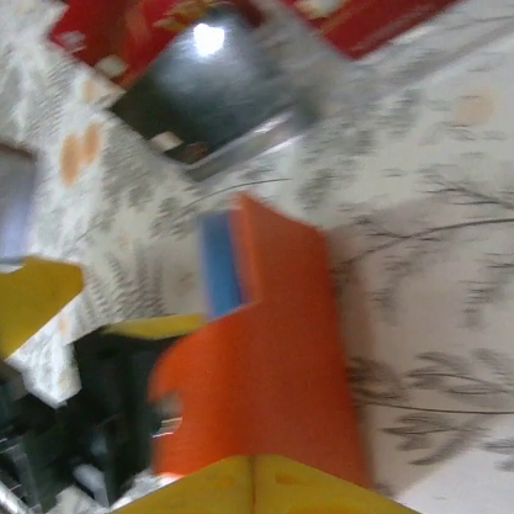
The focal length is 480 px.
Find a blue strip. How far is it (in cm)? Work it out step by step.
Position in the image: (217, 264)
Edge pixels: (201, 267), (237, 261)
Apparent size = sqrt((237 - 201)^2 + (267 - 261)^2) = 36 px
Actual size: about 1.2 cm
Depth = focal length * actual size / apparent size = 480 * 1.2 / 36 = 16.0 cm
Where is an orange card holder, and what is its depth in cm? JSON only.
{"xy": [263, 358], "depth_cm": 13.3}
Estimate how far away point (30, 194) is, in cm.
15.5
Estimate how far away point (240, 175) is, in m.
0.22
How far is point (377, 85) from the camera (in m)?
0.16
